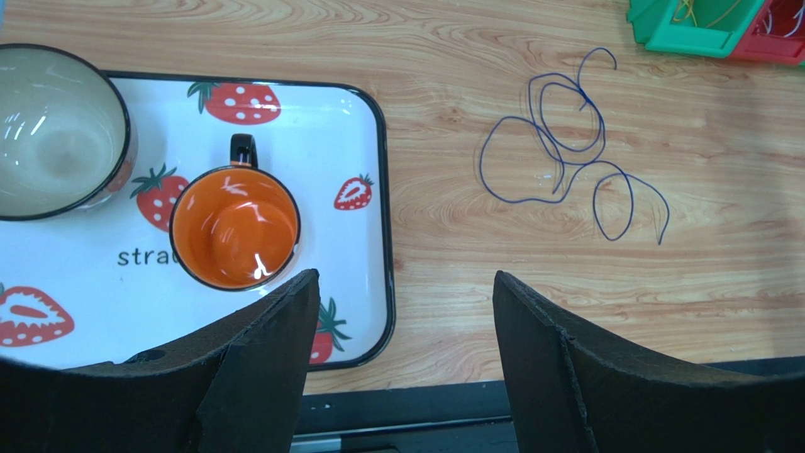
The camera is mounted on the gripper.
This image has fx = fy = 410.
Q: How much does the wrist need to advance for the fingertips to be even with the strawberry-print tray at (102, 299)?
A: 9 centimeters.
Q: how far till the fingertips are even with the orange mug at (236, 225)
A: 15 centimeters.
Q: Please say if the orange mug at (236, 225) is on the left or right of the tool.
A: Left.
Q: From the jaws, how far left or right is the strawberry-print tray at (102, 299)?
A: 25 centimeters left.
